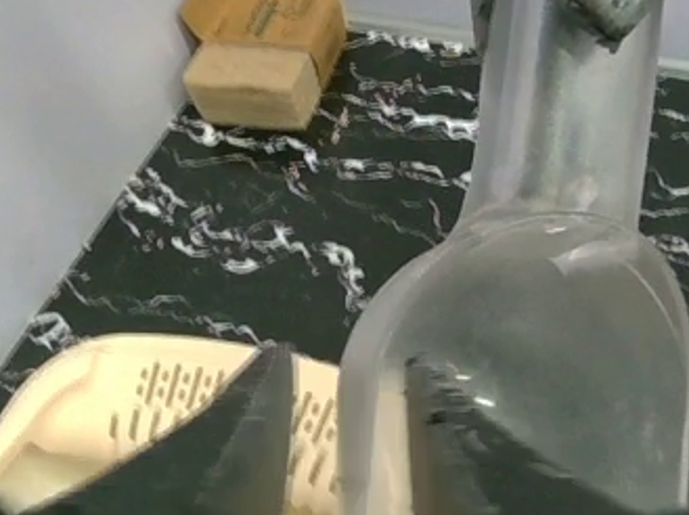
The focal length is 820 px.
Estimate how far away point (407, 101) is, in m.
0.707
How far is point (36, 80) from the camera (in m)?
0.573
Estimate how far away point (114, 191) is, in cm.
68.0
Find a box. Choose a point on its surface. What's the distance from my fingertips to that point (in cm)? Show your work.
Where the fingertips would meet: at (346, 371), depth ≈ 14.9 cm
Box: at (273, 32), depth ≈ 70.8 cm
Ahead = object depth - fingertip depth = 70.8 - 14.9 = 55.9 cm
Right of the fingertips ≈ -7.1 cm
Down from the fingertips ≈ -22.1 cm
Straight-line distance = sqrt(ahead^2 + right^2 + down^2) = sqrt(55.9^2 + (-7.1)^2 + (-22.1)^2) = 60.5 cm
